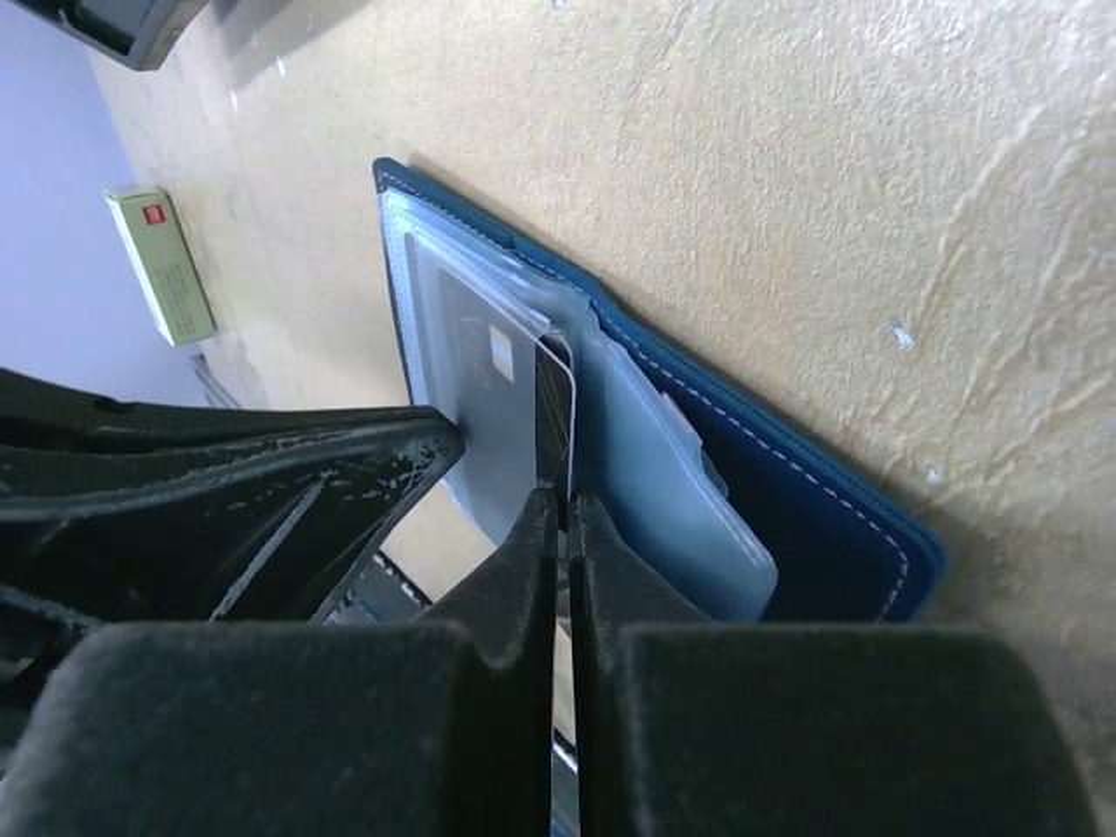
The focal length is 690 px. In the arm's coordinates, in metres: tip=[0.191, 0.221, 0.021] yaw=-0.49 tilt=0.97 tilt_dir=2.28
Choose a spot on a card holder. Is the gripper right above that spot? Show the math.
Card holder: at (858, 558)
Spot straight below the gripper: (613, 476)
Offset right in the image ≈ 0.060 m
Offset up in the image ≈ 0.024 m (measured in the arm's xy plane; from this camera angle, the point appears below the landing spot)
Image right, in the arm's axes = (cos(yaw), sin(yaw)) = (cos(-0.49), sin(-0.49)) = (0.882, -0.471)
Image up, in the arm's axes = (-sin(yaw), cos(yaw)) = (0.471, 0.882)
Move = offset right · image right + offset up · image up = 0.060 · (0.882, -0.471) + 0.024 · (0.471, 0.882) = (0.064, -0.007) m
New position = tip + move = (0.191, 0.221) + (0.064, -0.007) = (0.255, 0.214) m
Distance to move = √(0.064² + (-0.007)²) = 0.064 m
Lined up (within 0.02 m)? 0.064 ≥ 0.02, so no
